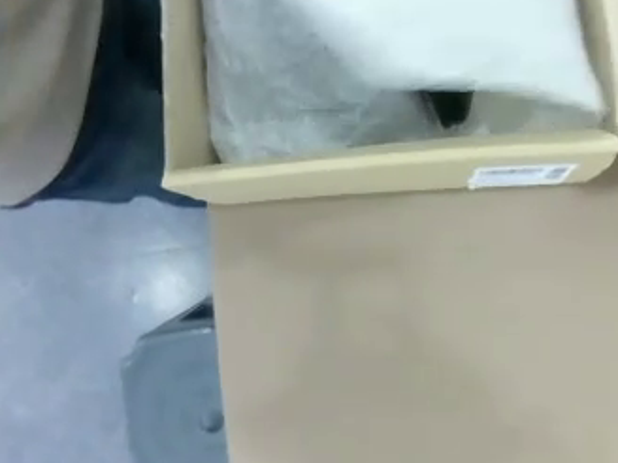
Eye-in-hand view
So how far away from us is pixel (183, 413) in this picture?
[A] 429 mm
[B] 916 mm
B
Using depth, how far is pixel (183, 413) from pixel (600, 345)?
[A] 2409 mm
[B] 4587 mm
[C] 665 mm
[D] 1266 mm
C
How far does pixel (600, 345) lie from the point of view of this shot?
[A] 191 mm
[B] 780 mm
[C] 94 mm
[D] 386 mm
D
